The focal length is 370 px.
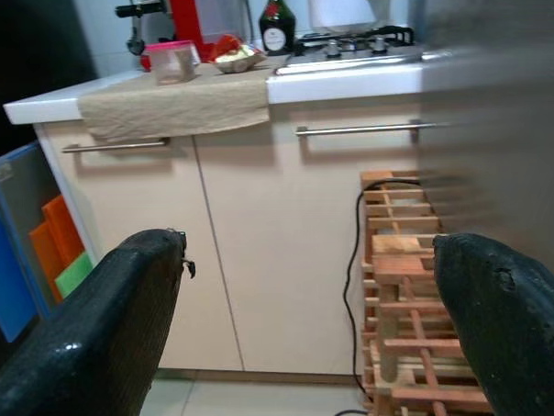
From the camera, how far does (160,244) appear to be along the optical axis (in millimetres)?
84

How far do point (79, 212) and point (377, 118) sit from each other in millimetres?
617

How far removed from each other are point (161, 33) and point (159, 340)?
47.07 inches

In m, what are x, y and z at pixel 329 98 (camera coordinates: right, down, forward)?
(0.083, -0.172, 0.582)

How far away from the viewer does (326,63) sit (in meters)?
0.610

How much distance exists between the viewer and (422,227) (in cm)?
48.6

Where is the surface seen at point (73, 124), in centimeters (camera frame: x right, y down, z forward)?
(-36.9, -15.1, 67.4)

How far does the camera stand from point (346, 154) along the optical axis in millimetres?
635

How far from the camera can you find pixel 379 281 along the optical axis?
396 mm

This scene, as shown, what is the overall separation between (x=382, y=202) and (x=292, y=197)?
0.178m

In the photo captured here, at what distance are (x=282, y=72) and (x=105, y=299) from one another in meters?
0.617

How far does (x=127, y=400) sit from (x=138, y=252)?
0.090ft

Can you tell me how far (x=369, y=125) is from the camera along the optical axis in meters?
0.605

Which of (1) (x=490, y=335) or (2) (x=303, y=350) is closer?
(1) (x=490, y=335)

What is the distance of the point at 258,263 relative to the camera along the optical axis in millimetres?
772

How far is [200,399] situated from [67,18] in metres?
1.068

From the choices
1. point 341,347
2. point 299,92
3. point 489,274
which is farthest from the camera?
point 341,347

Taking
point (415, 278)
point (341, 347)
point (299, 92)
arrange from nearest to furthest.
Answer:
point (415, 278)
point (299, 92)
point (341, 347)

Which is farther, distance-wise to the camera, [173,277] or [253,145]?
[253,145]

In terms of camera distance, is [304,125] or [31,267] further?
[31,267]

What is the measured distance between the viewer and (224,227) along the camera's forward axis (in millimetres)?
741

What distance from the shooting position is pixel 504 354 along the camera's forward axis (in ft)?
0.234

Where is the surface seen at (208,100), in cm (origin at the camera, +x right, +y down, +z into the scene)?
(-11.1, -17.3, 59.9)
